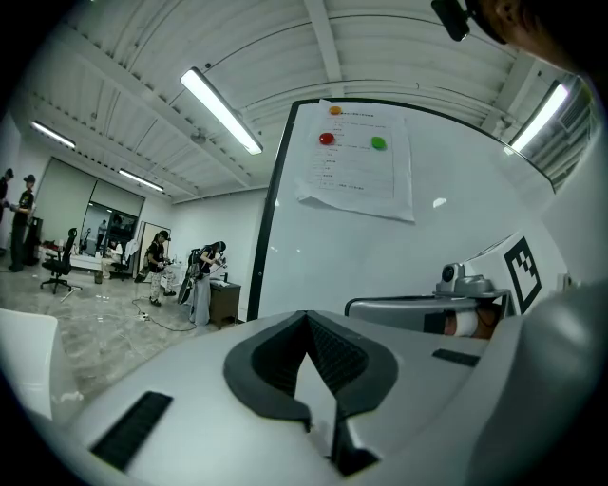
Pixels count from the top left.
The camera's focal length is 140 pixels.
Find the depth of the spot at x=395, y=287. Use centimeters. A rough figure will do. Its depth is about 19 cm.
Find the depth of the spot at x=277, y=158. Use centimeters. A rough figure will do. Its depth is about 28 cm.
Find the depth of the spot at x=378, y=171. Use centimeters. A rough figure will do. Its depth is about 23 cm.
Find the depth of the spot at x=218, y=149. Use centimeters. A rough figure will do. Its depth is about 192 cm.
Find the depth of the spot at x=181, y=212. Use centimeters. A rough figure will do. Its depth is about 364 cm.
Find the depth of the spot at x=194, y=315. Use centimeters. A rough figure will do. Its depth is about 201 cm.
